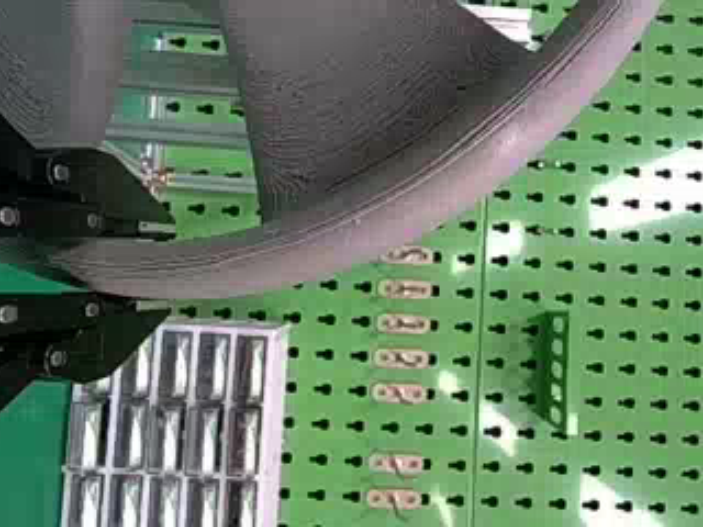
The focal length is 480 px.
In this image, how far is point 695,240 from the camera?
0.710 metres

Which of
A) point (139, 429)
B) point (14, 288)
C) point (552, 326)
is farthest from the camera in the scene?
point (552, 326)

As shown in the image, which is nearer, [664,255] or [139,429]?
[139,429]

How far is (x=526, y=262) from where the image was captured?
702 mm

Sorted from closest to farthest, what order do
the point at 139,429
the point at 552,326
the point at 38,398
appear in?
1. the point at 38,398
2. the point at 139,429
3. the point at 552,326

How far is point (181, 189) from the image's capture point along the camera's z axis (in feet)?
2.257

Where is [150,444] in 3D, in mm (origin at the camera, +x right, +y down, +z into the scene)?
(-219, 198, 517)

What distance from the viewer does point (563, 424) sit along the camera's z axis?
2.032 feet

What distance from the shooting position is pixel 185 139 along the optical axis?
460mm

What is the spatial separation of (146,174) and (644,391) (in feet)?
2.556

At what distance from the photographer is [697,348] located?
69.2 cm

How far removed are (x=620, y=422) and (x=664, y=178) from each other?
37.6 centimetres

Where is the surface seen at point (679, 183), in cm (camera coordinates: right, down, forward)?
(50.4, -12.3, 71.0)

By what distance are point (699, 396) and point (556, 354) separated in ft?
0.818

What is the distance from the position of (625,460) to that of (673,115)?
52.9cm

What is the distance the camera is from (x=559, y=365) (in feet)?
2.110

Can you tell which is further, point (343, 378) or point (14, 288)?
point (343, 378)

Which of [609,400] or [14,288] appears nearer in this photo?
[14,288]

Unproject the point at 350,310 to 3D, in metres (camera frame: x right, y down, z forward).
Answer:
(-0.001, 0.069, 0.689)

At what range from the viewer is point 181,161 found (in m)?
0.703

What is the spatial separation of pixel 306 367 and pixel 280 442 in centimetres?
10.6

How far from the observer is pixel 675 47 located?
2.379 feet

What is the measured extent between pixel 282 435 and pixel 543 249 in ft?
1.537
